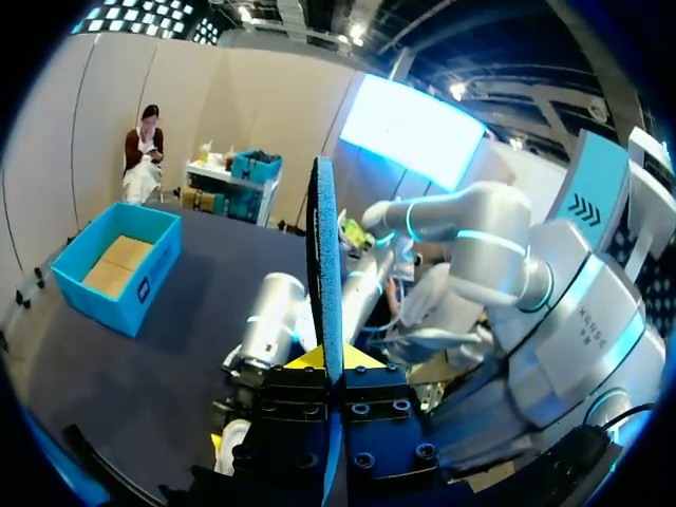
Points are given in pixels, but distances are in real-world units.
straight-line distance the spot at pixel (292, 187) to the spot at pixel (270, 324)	79 in
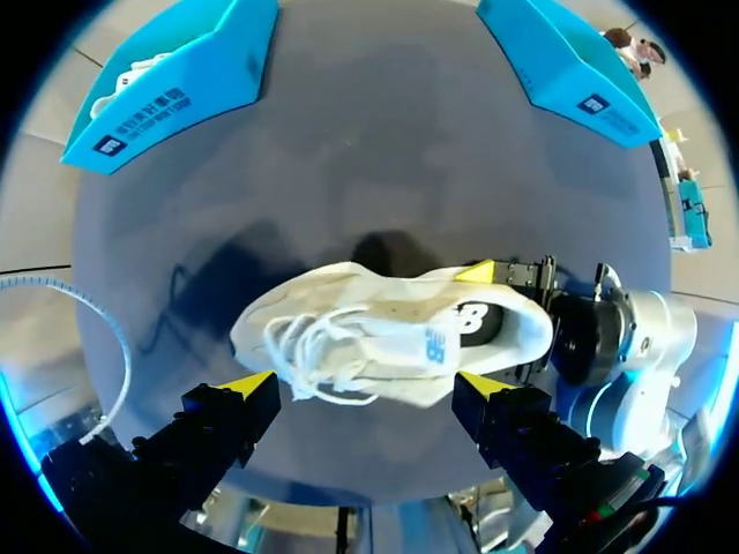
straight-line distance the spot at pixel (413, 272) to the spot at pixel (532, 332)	5 in
